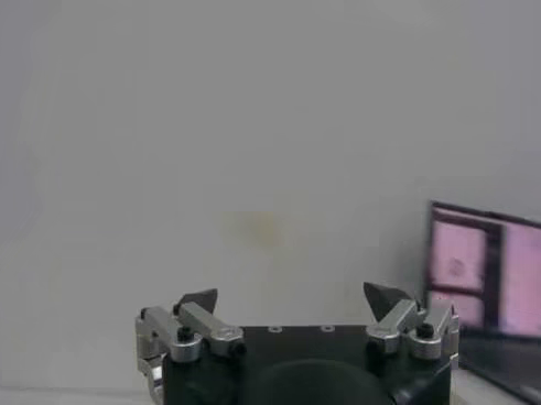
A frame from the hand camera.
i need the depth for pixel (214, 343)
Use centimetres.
15 centimetres
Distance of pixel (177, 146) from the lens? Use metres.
0.69 metres
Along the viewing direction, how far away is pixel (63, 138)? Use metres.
0.66 metres
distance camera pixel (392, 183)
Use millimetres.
770 millimetres
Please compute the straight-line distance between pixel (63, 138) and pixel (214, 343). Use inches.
25 inches
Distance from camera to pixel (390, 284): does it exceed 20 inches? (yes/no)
yes
